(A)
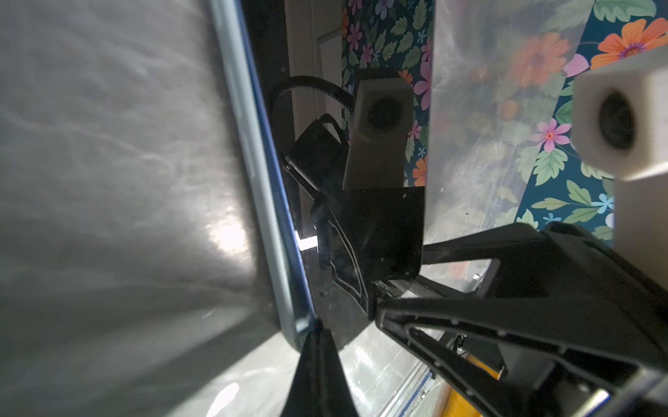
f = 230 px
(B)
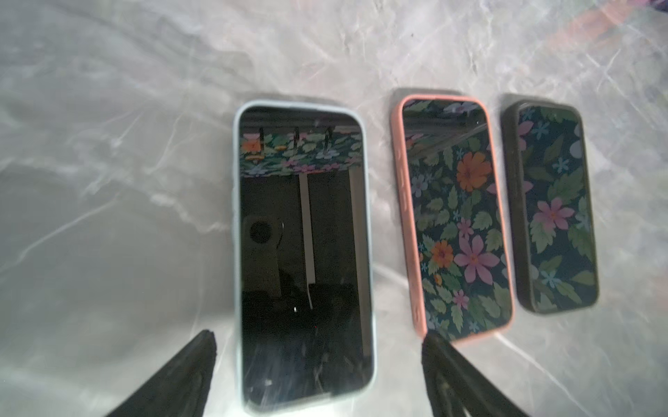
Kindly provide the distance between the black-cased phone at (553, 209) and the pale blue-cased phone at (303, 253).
approximately 7.6 inches
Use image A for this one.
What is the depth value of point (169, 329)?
approximately 2.7 inches
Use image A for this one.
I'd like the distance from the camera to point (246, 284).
approximately 3.2 inches
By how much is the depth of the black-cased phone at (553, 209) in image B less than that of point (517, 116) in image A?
3.5 inches
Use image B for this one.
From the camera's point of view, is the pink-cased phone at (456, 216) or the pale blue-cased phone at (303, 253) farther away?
the pink-cased phone
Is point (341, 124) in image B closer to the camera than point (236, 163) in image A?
no
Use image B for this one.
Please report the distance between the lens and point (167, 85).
approximately 4.9 inches
